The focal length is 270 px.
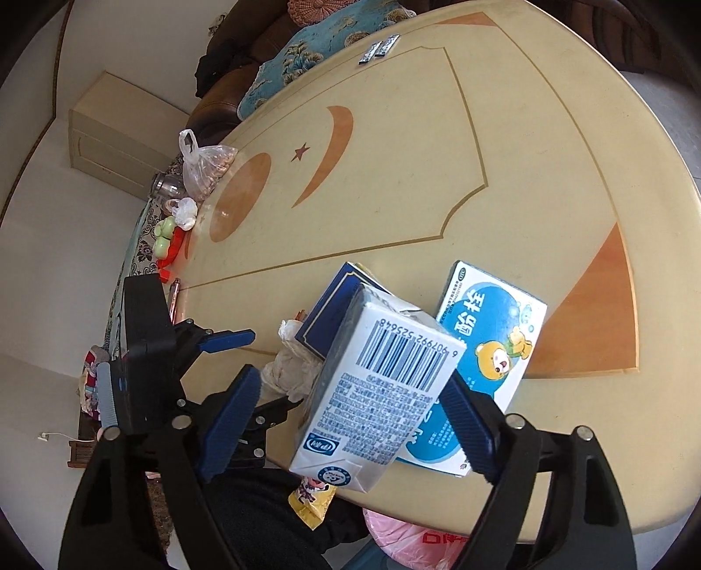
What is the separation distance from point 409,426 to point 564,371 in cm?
10.9

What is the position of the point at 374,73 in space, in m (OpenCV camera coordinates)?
(0.044, -0.354, 0.319)

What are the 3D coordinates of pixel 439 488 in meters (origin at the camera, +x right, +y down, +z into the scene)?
(0.064, 0.132, 0.142)

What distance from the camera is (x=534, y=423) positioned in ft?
0.395

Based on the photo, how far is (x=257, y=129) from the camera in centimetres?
55.1

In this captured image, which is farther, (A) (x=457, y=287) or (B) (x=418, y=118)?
(B) (x=418, y=118)

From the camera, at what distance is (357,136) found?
29.2 centimetres

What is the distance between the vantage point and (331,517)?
0.351 meters

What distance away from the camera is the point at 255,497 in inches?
12.84

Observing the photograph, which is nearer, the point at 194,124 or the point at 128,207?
the point at 194,124

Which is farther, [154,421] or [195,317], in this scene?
[195,317]

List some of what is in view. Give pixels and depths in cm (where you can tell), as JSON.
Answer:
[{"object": "barcode", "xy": [403, 356], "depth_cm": 8.9}, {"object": "pink-lined bin", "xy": [416, 539]}, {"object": "blue medicine box", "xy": [486, 351], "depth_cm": 12.5}]

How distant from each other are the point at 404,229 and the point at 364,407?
0.534ft

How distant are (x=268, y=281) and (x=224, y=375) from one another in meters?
0.146

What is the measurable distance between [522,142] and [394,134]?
0.140m

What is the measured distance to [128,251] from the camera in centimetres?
219.8

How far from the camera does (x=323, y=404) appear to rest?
93 millimetres

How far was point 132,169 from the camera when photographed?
78.43 inches
